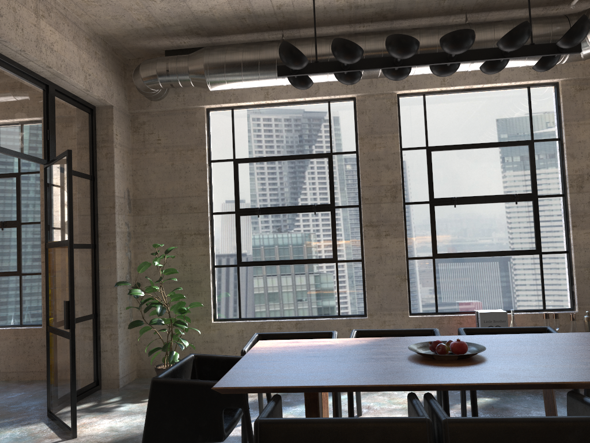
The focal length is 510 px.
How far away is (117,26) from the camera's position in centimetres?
527

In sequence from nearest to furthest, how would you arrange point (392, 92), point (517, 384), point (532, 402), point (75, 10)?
point (517, 384) < point (532, 402) < point (75, 10) < point (392, 92)

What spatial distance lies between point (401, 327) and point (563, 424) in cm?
381

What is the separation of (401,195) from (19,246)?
15.3ft

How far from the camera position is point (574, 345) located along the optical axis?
3096mm

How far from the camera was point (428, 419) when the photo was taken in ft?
6.47

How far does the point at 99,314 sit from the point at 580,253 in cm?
527

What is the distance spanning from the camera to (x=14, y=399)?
5.28m

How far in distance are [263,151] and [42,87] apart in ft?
7.82

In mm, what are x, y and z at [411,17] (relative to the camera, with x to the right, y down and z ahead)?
(1223, -2141, 5355)

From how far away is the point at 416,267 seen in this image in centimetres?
577

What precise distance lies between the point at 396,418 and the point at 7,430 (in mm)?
3783

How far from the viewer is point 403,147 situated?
586 cm

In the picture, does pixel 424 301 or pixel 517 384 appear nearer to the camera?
pixel 517 384

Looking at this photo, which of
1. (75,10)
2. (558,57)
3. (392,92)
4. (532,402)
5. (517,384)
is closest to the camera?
(517,384)

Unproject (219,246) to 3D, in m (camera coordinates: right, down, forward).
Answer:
(-0.89, 0.30, 6.03)

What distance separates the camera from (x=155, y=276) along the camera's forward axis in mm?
6021

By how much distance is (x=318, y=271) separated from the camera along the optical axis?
589 cm

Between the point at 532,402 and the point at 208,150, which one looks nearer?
the point at 532,402

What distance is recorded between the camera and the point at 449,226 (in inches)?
227

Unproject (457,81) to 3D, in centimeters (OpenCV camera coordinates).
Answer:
(182, -157, 570)

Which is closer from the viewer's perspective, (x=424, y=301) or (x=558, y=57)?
(x=558, y=57)

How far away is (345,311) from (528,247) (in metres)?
2.14
